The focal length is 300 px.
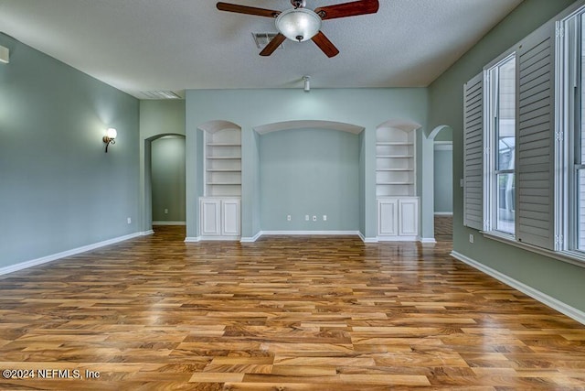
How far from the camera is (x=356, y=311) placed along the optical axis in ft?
8.64

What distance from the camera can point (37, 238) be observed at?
4.35 m

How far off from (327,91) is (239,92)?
69.3 inches

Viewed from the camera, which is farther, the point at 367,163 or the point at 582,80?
the point at 367,163

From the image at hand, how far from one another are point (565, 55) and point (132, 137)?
282 inches

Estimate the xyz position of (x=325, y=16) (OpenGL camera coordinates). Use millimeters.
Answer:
(315, 1690, -2854)

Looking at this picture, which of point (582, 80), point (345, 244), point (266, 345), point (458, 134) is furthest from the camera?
point (345, 244)

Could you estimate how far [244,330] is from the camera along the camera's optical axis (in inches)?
90.7

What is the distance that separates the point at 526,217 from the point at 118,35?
517 cm

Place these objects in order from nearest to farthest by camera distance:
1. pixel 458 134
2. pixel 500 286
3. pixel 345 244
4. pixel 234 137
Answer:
pixel 500 286, pixel 458 134, pixel 345 244, pixel 234 137

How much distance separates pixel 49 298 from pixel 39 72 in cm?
337

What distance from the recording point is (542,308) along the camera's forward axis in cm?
270

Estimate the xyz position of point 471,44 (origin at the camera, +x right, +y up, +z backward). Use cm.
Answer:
(244, 206, -413)

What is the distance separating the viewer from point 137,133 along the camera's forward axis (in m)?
6.88

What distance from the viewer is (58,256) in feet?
15.4

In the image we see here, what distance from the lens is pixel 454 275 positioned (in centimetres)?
377

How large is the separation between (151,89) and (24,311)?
469 centimetres

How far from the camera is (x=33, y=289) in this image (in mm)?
3252

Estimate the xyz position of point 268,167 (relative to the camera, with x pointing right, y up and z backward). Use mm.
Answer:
(-564, 659, -7039)

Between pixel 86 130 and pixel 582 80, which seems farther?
pixel 86 130

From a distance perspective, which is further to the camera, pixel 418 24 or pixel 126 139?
pixel 126 139

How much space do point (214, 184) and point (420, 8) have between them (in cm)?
503

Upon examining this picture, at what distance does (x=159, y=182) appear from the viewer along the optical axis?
28.3 ft
